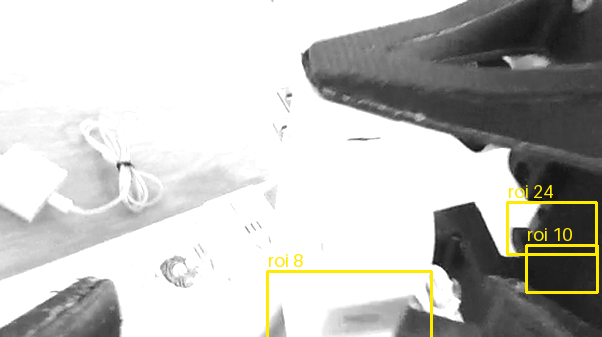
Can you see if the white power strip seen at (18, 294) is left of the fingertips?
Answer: yes
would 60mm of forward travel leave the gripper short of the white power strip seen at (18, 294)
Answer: yes
